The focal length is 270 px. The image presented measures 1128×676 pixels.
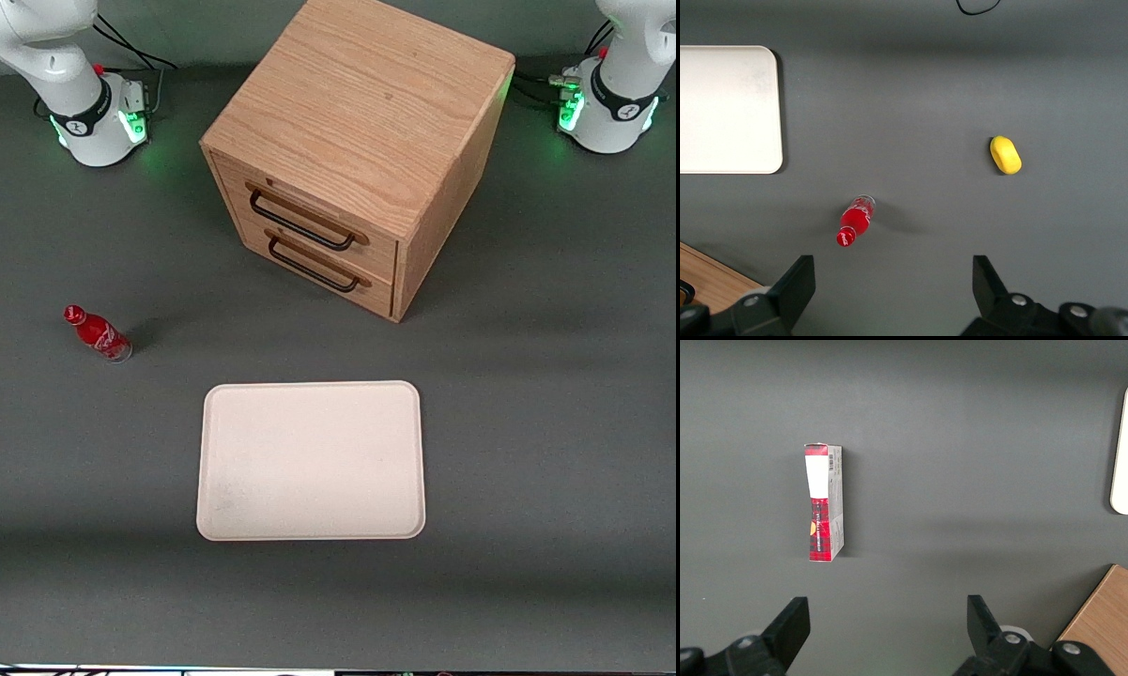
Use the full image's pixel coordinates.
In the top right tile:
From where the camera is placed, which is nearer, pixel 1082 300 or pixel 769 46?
pixel 769 46

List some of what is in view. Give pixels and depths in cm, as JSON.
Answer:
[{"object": "cabinet", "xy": [708, 284], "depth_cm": 56.6}]

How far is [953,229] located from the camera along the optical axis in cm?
62.3

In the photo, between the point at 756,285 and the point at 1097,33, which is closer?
the point at 1097,33

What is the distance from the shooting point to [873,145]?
1.948ft

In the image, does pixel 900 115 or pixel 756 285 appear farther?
pixel 756 285

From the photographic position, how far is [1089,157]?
1.967ft

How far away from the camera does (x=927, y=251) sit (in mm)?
631

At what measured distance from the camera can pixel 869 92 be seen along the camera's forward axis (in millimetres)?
577

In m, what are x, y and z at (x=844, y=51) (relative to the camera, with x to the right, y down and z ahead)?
(-0.132, -0.246, 0.564)

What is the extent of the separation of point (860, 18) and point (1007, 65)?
32.4cm

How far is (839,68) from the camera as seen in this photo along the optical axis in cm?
56.9

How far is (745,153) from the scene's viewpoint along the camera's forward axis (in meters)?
0.595

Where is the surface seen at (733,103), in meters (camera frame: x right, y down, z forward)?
(-0.376, -0.140, 0.579)

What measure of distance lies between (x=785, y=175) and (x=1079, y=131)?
2.170 feet

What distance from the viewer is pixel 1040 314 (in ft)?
0.305

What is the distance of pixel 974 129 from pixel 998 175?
116 millimetres

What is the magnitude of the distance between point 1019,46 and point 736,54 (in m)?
0.596
